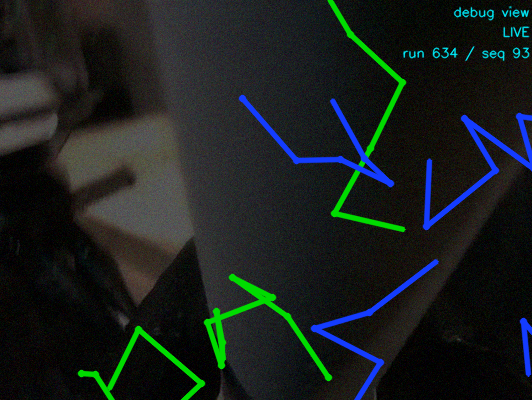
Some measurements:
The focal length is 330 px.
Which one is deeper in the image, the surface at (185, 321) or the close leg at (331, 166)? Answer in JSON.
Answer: {"result": "surface at (185, 321)"}
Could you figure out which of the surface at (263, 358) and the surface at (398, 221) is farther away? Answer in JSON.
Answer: {"result": "surface at (263, 358)"}
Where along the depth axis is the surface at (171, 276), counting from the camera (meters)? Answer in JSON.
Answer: {"result_m": 0.074}
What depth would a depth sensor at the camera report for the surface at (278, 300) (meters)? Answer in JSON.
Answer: {"result_m": 0.054}
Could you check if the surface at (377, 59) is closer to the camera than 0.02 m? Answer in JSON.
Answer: {"result": false}
